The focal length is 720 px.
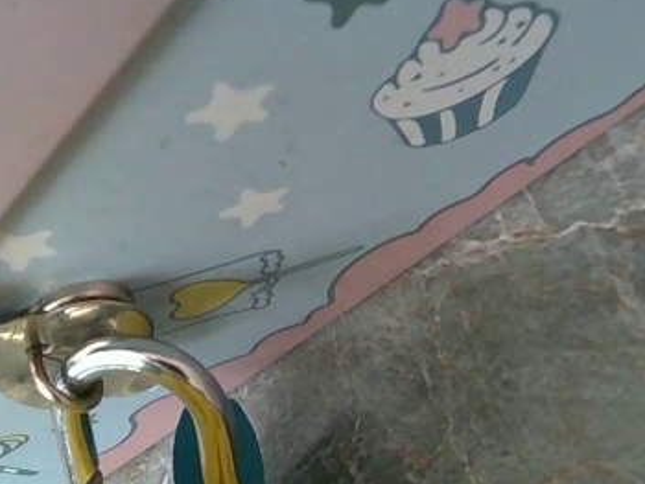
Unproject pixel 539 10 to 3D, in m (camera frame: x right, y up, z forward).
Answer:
(0.019, 0.020, 0.067)

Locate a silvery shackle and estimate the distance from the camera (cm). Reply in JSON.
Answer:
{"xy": [152, 372], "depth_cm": 7.9}

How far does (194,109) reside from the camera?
0.204ft

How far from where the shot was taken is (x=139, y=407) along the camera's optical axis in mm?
111

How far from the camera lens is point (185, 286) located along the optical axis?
86 mm

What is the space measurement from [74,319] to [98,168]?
22 millimetres

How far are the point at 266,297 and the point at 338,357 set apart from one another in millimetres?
18

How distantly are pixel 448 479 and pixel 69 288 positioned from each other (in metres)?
0.05

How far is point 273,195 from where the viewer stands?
0.08 meters

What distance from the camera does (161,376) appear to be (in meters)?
0.08

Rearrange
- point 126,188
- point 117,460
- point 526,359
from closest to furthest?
point 126,188, point 526,359, point 117,460

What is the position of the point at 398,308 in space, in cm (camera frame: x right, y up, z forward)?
(1.0, -0.9, 10.2)

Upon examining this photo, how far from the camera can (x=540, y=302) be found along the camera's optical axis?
9.0 cm

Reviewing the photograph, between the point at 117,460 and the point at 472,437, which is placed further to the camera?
the point at 117,460

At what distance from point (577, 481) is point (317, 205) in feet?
0.14

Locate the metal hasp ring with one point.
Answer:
(41, 376)

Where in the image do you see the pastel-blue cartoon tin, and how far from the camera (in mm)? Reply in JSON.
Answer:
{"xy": [382, 6], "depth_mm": 60}

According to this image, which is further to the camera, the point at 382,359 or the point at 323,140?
the point at 382,359

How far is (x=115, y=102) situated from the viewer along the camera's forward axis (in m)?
0.06

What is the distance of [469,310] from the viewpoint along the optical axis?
0.313 ft
